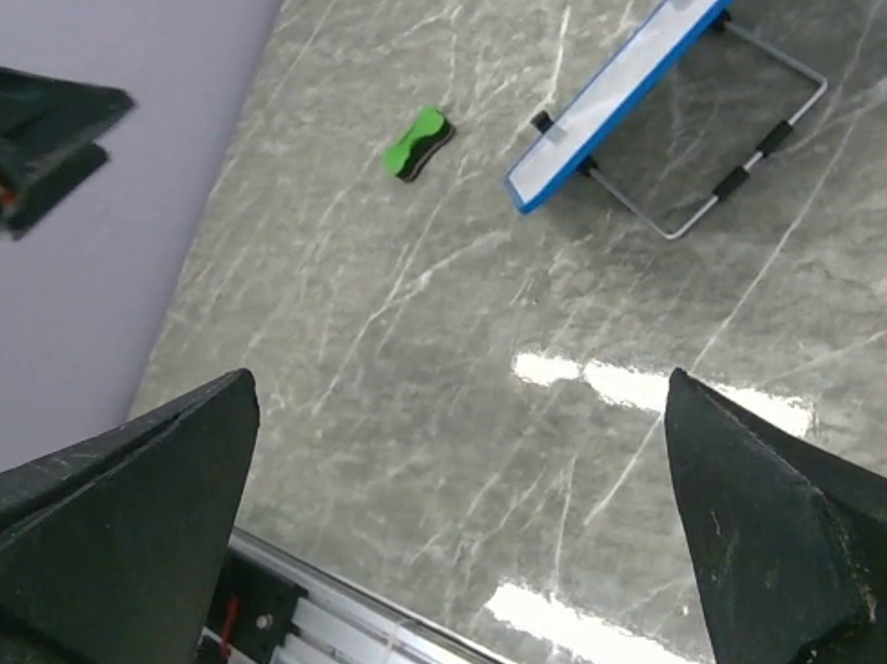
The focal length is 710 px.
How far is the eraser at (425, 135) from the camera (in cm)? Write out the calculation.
Actual size ≈ 7.8 cm
Edges: (390, 174), (445, 114)
Size in pixels = √((445 − 390)² + (174 − 114)²) = 81 px
Distance = focal length × actual size / size in pixels = 710 × 7.8 / 81 = 68.4 cm
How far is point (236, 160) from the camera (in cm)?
88.2
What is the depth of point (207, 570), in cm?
12.4
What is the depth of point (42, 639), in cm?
7.8
